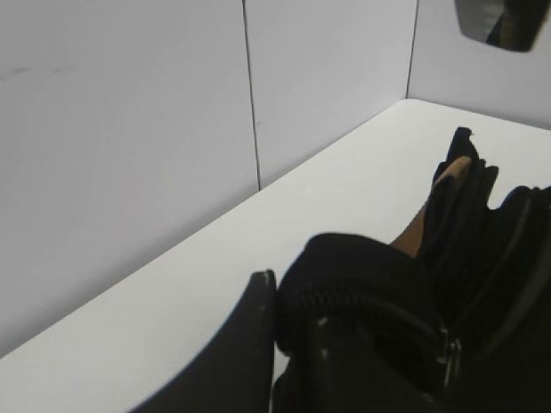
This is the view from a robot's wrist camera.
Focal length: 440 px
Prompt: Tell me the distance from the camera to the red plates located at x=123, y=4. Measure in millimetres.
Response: can't see any red plates

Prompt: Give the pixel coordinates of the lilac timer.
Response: not in this picture

